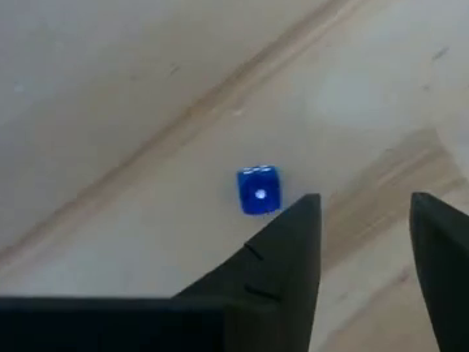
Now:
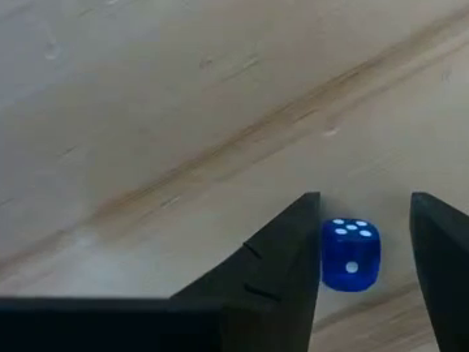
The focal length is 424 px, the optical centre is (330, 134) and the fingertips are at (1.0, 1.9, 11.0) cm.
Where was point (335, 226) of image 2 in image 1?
[244, 171]
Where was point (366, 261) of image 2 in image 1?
[272, 189]
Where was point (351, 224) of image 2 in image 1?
[256, 168]
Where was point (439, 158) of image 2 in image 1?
[322, 116]
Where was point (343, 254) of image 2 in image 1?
[253, 185]
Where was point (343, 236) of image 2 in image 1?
[249, 174]
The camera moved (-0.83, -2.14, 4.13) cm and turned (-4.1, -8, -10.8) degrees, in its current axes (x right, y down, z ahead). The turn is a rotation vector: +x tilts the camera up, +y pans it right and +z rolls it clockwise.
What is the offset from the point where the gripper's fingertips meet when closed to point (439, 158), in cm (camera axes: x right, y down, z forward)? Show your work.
Match in image 1: (322, 116)
Lens distortion: small
Corrected for the turn = (322, 116) rotated by (4.1, 8, 10.8) degrees = (388, 90)
Disparity in y = 90 - 158 = -68 px
Pixels from centre = 90 - 134 = -44 px
Depth = (focal length * move down - pixels from centre * move ahead) / disparity = (424 * (-2.14) - (-44) * 4.13) / (-68) = (-907.36 - (-181.72)) / (-68) = -725.64 / (-68) = 10.7 cm
Right of the camera = (x - centre x) * depth / focal length = (439 - 330) * 10.7 / 424 = 2.8 cm
Down from the camera = (y - centre y) * depth / focal length = (158 - 134) * 10.7 / 424 = 0.6 cm
Offset = (right, down, depth) - fingertips = (2.8, 0.6, 10.7) - (1.0, 1.9, 11.0) = (1.8, -1.3, -0.3) cm
Between the fingers? maybe
